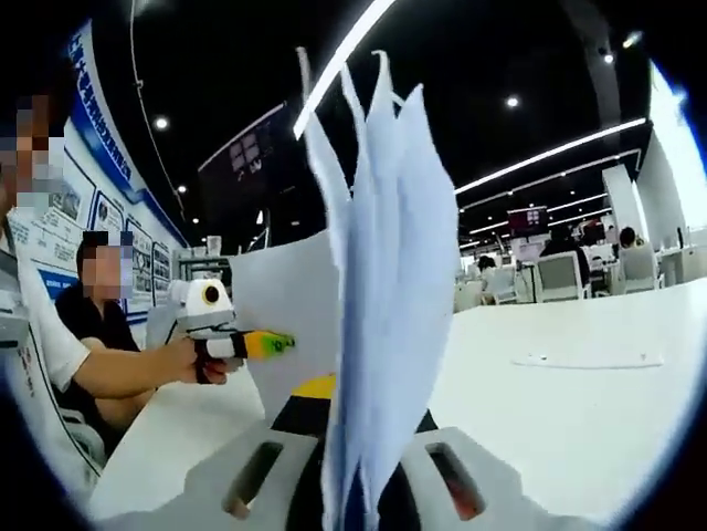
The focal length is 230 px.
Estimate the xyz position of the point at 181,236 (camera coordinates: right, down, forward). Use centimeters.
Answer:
(-395.2, -74.1, 424.0)

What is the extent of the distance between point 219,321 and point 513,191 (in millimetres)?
5803

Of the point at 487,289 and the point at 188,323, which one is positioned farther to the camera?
the point at 487,289

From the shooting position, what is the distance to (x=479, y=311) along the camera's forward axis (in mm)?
841

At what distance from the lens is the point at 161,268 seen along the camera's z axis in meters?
2.932

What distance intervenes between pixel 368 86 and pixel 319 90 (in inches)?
27.57

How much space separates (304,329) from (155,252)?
3937 millimetres

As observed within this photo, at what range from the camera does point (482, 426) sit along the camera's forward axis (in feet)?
0.565

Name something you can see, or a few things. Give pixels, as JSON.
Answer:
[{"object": "worktop", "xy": [552, 420]}]

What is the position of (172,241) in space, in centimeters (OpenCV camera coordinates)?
(-364.9, -53.9, 362.8)

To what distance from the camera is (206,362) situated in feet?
0.817

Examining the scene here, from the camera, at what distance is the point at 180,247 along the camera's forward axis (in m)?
4.255

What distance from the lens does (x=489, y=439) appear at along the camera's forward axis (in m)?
0.146

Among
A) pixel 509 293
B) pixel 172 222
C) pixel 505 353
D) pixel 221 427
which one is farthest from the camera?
pixel 172 222

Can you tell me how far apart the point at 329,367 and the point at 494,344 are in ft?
1.326

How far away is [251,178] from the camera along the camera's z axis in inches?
31.45

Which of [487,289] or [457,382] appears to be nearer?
[457,382]

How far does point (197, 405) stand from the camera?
0.840 ft
